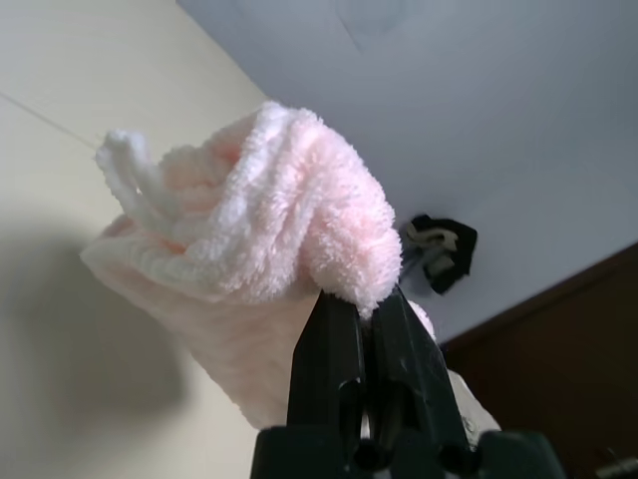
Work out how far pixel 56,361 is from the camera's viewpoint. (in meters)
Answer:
About 0.208 meters from the camera.
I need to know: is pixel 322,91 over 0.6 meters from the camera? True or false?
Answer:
True
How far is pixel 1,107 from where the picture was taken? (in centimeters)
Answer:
27.0 centimeters, roughly.
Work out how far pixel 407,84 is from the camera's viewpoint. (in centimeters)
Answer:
Roughly 104.0 centimeters.
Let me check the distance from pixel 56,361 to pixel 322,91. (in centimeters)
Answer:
approx 94.2 centimeters
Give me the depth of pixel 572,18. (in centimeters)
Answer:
It's 98.6 centimeters away.
